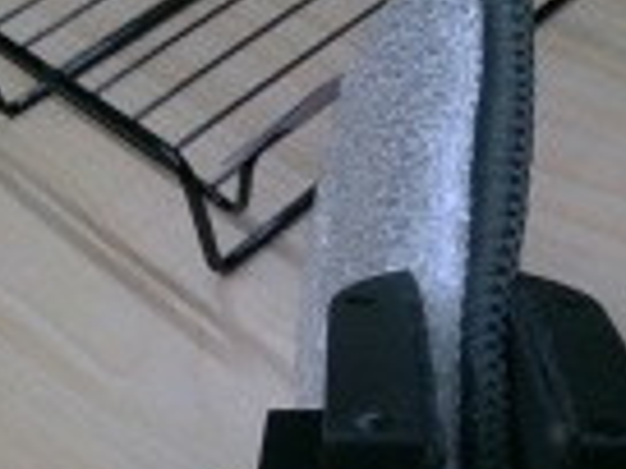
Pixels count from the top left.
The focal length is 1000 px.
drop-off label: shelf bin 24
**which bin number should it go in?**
24

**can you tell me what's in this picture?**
a black gripper is holding something with a fuzzy grey side and a dark ribbed edge, with a black wire rack on a light wood surface behind it.

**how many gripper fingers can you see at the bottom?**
two

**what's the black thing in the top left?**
a wire rack

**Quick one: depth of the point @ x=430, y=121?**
Approximately 12.8cm.

